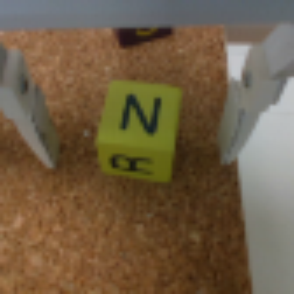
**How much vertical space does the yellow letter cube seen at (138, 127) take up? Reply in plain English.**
It stands 1.4 inches high.

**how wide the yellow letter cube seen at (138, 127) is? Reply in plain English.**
I'd put it at 1.3 inches.

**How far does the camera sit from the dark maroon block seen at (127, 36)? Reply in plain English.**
Maybe 8.8 inches.

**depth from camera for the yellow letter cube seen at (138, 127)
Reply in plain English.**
It's about 6.3 inches away.

